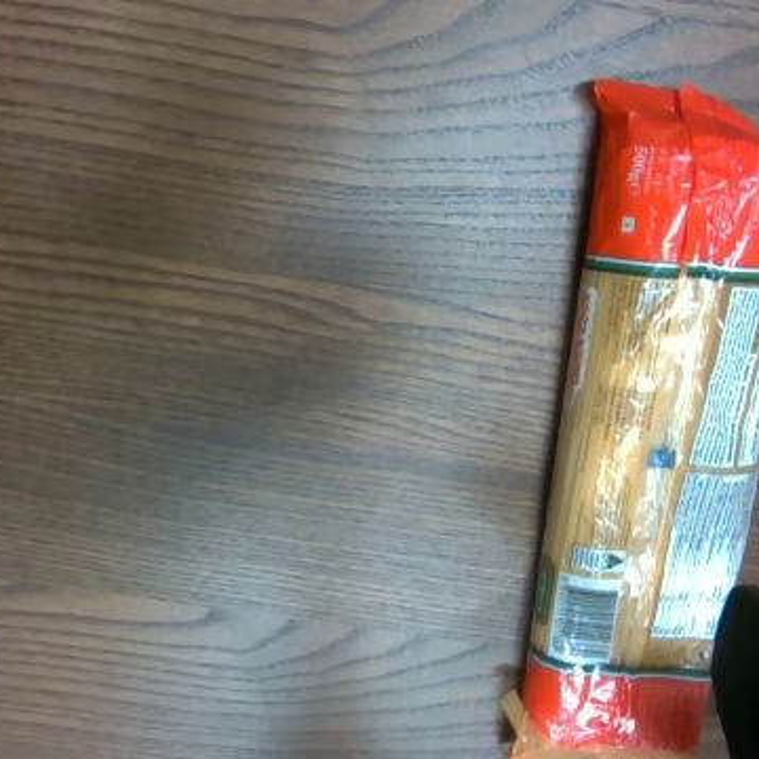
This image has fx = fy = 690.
Question: Please say if the small barcode label at (585, 597) is on the left or right of the tool.
Answer: right

Question: How far to go forward till I'm level with the small barcode label at (585, 597)? Measure in inches. Round it. Leave out the unit.
Answer: 6

